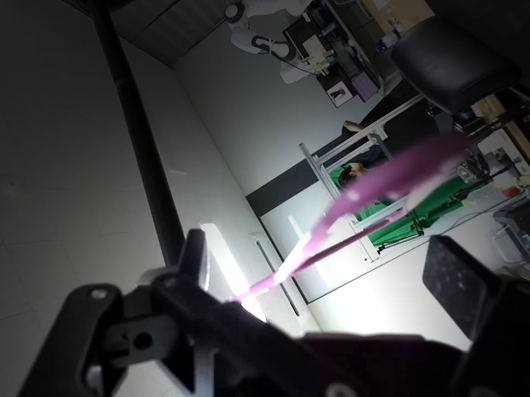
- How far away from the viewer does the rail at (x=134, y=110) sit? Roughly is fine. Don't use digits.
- forty-one centimetres
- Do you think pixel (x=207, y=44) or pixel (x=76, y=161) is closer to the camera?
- pixel (x=76, y=161)
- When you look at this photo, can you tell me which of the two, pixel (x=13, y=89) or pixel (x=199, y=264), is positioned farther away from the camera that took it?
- pixel (x=13, y=89)
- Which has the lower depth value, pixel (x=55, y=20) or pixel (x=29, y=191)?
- pixel (x=29, y=191)
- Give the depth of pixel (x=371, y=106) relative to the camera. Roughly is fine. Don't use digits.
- four hundred forty-two centimetres
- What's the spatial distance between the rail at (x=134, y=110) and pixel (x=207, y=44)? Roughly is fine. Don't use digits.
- four hundred ninety-one centimetres
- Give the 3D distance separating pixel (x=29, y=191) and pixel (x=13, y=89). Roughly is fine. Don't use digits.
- seventy-three centimetres
